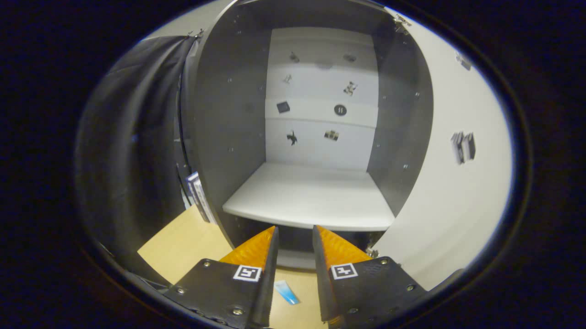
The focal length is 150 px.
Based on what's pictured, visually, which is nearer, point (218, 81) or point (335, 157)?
point (218, 81)

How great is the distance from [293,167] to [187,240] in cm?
59.2

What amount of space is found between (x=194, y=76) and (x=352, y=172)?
1.652 ft

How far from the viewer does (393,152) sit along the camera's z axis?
0.304m

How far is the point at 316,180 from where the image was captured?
1.310 feet

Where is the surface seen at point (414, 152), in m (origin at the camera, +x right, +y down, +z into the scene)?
(0.215, -0.038, 0.211)

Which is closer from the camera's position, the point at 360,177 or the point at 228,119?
the point at 228,119

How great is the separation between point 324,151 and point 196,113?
1.328ft

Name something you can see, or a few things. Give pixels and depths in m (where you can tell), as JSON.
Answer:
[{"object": "pale wooden tabletop", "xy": [182, 242], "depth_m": 0.438}, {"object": "white back panel", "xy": [320, 101], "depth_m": 0.422}, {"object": "dark handle", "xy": [463, 147]}, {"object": "metal hinge", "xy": [401, 20]}, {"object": "white shelf", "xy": [311, 196], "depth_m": 0.320}, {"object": "small striped tag", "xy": [198, 193], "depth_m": 0.496}]

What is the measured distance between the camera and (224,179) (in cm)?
27.5

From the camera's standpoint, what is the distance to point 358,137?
1.499 feet

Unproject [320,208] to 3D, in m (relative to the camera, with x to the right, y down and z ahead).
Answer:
(0.046, 0.084, 0.278)

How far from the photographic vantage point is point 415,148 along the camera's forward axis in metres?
0.207

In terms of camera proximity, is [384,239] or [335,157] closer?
[384,239]

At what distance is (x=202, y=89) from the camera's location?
6.54 inches

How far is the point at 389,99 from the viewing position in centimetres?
30.2

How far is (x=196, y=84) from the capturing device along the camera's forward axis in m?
0.148

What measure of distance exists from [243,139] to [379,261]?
357 mm
